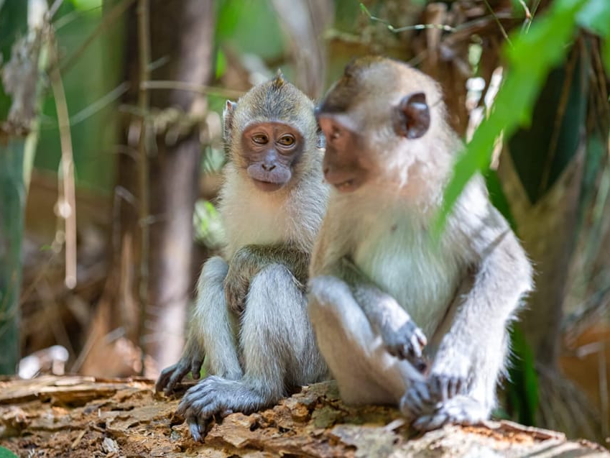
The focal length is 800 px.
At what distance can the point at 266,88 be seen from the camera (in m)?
6.01

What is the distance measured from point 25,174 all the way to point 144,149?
1.36 metres

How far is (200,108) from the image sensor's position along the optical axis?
9656mm

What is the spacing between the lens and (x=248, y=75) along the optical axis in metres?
11.6

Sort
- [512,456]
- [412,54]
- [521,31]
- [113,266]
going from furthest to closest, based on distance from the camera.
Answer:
1. [113,266]
2. [412,54]
3. [521,31]
4. [512,456]

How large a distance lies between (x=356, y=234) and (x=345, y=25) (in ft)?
12.9

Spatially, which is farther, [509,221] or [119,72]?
[119,72]

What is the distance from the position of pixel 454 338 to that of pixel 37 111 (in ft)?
15.6

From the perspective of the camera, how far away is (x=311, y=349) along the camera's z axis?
17.2ft

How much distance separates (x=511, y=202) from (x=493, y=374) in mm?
3302

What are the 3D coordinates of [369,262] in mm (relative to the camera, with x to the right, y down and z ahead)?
(358, 183, 4453)

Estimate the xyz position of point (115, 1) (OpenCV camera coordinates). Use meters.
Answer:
(-2.24, -2.68, 9.43)

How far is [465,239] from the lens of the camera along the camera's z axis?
4.33 m

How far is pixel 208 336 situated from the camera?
5523 millimetres

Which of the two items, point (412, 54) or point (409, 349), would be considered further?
point (412, 54)

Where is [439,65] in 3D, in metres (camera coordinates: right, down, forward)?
(1.20, -1.47, 7.22)

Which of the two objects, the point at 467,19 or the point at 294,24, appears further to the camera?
the point at 294,24

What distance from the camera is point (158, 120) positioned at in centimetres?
932

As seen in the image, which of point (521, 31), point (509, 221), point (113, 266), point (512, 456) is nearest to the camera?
point (512, 456)

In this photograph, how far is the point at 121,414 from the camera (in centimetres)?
556

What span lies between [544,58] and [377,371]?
2.35 m

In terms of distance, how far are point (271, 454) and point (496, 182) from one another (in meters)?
3.14

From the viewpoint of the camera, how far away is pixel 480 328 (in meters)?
4.11
